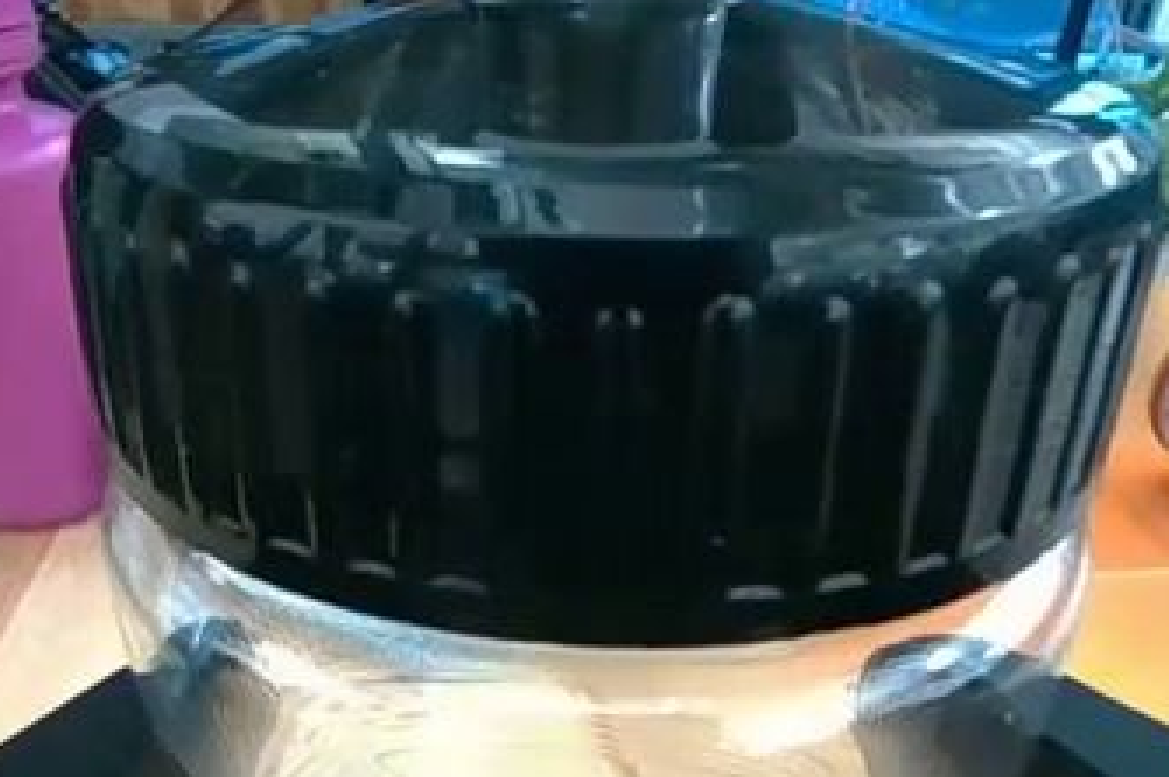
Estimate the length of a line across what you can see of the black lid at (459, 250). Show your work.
Physical size ≈ 5.9 cm
Opposite edges: (78, 250), (1153, 250)
Size in the image = 1153 - 78 = 1075 px
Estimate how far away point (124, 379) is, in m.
0.066
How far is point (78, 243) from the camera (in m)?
0.067
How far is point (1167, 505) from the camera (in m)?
0.429
